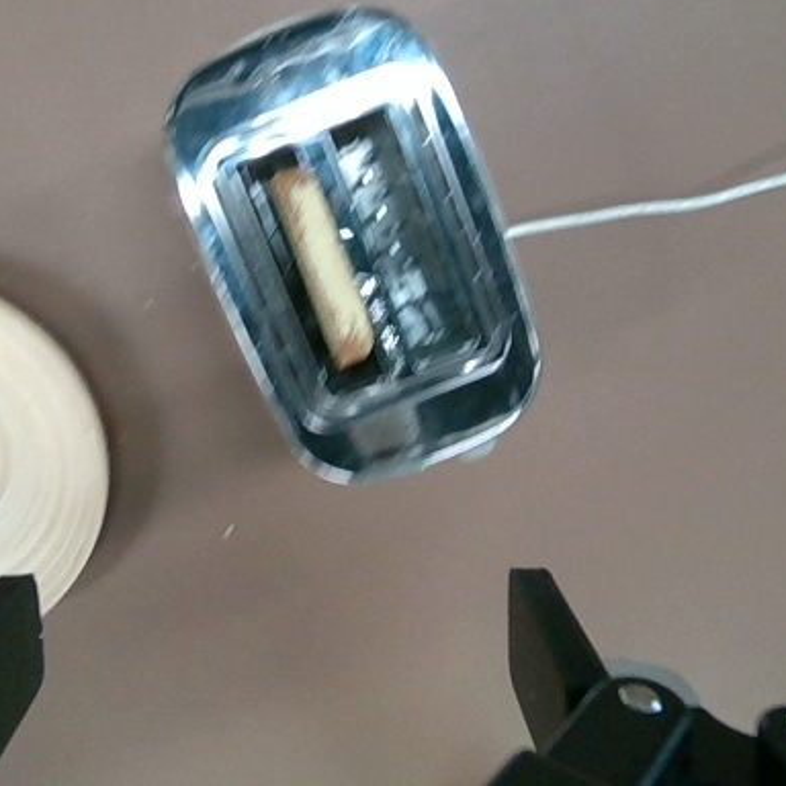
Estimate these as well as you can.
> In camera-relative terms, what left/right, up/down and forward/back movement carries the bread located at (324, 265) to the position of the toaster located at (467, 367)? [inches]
3.1 inches to the right, 2.2 inches down, 0.7 inches forward
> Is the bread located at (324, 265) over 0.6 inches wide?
yes
